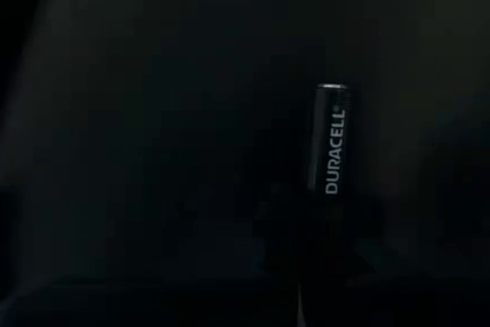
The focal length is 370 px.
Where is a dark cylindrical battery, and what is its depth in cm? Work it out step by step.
Location: (332, 103)
Endpoints: (323, 197), (332, 84)
Size in pixels = √((332 - 323)² + (197 - 84)²) = 113 px
True size ≈ 3.5 cm
Depth = focal length × true size / size in pixels = 370 × 3.5 / 113 = 11.5 cm
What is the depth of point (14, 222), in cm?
13.5
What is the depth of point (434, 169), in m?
0.113
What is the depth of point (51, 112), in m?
0.129
